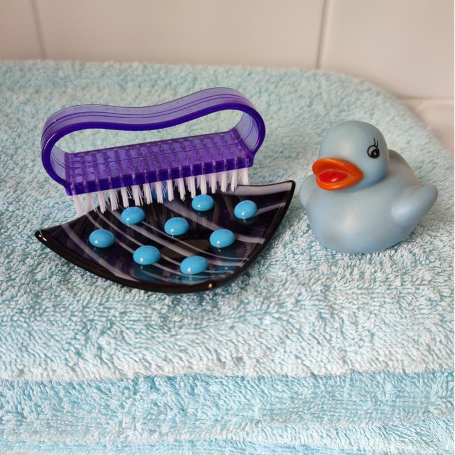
the blue rubber duck at pixel (363, 191) aperture needed: 2.1 inches
the black and white swirl dish at pixel (169, 244) camera range: 12.9 inches
distance the black and white swirl dish at pixel (169, 244) to the blue rubber duck at pixel (363, 191): 3.3 inches
